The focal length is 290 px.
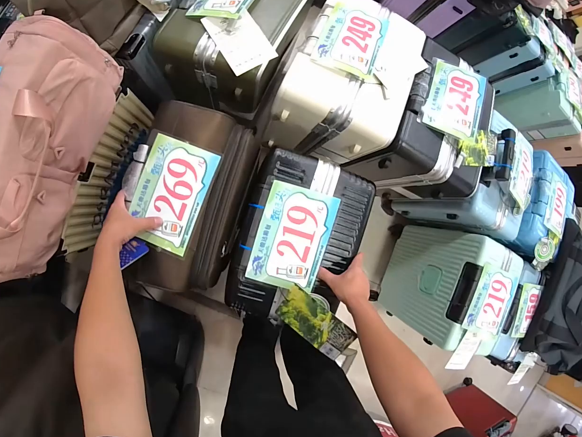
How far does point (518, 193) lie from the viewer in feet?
2.091

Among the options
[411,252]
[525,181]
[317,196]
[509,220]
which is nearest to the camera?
[317,196]

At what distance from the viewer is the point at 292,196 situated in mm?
577

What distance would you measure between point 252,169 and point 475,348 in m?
0.843

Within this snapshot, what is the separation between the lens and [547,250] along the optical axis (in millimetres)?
694

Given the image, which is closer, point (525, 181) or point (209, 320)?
point (525, 181)

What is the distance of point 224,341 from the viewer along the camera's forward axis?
1.114 m

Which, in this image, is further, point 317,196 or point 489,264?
point 489,264

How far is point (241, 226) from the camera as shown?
659 mm

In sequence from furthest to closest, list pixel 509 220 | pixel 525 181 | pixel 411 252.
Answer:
1. pixel 411 252
2. pixel 509 220
3. pixel 525 181

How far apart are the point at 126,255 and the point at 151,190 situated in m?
0.134

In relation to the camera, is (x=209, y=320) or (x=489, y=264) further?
(x=209, y=320)

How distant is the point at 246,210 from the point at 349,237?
0.779 ft

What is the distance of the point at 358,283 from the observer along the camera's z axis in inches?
21.54

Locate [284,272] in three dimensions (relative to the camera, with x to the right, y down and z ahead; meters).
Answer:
(-0.014, 0.108, 0.581)

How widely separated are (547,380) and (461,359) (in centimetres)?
213.3

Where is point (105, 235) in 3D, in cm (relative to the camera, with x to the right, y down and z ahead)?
(-30.6, 2.2, 40.8)

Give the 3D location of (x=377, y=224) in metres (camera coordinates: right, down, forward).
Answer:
(0.383, 0.023, 1.254)

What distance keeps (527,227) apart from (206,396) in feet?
4.857

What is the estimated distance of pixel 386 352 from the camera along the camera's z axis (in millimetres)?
398

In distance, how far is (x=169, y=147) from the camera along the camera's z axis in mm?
520

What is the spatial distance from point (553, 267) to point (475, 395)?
94.4cm

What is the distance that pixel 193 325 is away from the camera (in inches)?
42.36
